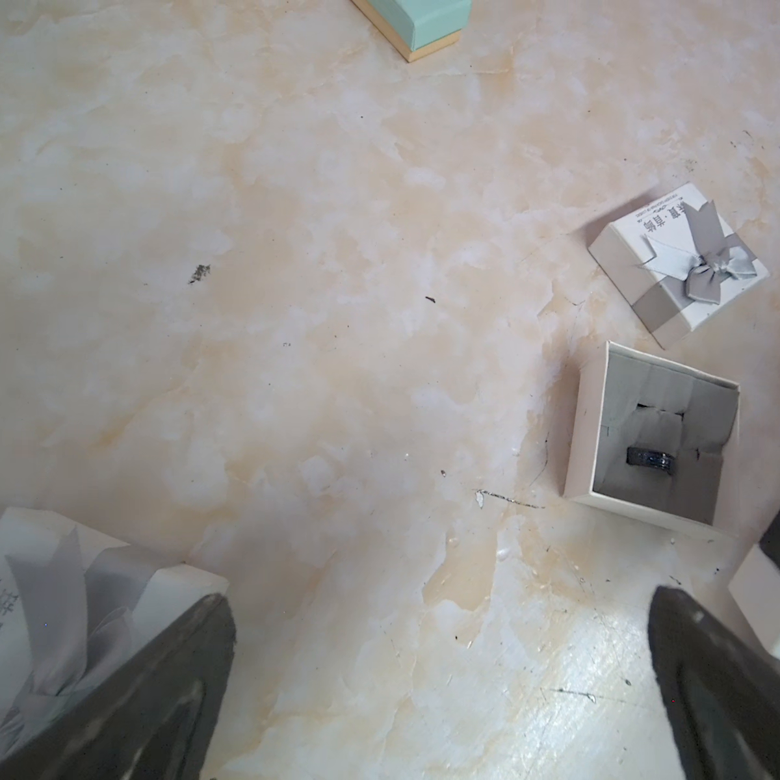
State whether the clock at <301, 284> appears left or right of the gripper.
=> can't see any clock
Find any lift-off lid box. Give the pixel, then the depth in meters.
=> <584, 431>, 0.221 m
